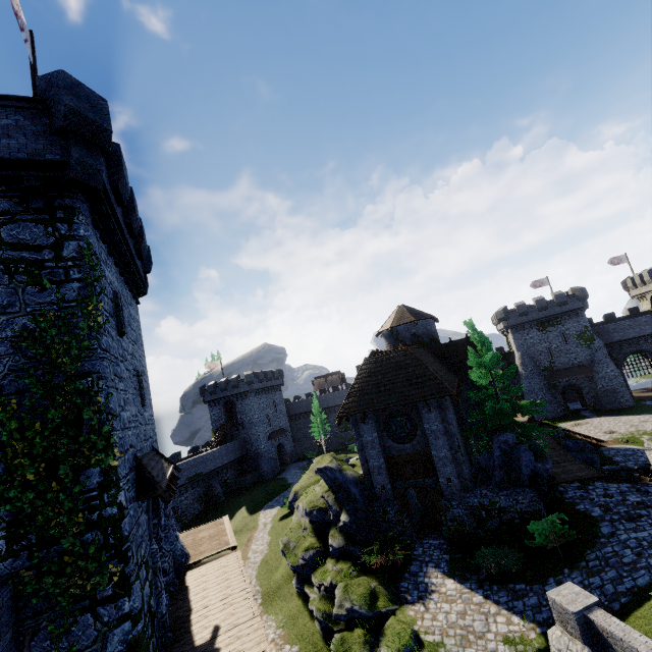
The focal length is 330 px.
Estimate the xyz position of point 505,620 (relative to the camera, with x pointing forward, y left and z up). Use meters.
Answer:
(12.31, -6.79, -11.14)

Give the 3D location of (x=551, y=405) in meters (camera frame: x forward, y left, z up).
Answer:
(46.88, -32.45, -11.50)

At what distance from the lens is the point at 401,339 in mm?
31656

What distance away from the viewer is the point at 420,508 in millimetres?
21422

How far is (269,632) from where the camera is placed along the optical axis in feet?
58.2

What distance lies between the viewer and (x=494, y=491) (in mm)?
17047

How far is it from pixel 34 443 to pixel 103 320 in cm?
353

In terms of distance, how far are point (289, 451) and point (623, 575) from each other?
177 feet

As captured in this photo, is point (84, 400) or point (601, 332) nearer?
point (84, 400)

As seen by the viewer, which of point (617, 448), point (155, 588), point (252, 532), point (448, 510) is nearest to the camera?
point (155, 588)

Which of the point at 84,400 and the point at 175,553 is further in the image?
the point at 175,553

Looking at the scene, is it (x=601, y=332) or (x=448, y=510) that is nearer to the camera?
(x=448, y=510)

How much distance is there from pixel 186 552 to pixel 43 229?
15.1m

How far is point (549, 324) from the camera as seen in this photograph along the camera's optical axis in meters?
48.5

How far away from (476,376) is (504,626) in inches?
454

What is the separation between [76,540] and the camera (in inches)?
304

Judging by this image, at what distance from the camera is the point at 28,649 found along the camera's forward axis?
7.05 metres

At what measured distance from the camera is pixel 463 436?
65.1ft

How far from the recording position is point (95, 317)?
904cm

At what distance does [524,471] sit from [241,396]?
152 feet

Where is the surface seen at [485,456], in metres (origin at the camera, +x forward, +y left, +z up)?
(18.70, -9.15, -7.51)

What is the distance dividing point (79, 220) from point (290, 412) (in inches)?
2409

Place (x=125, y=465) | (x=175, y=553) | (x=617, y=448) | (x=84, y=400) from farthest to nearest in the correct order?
(x=617, y=448) → (x=175, y=553) → (x=125, y=465) → (x=84, y=400)
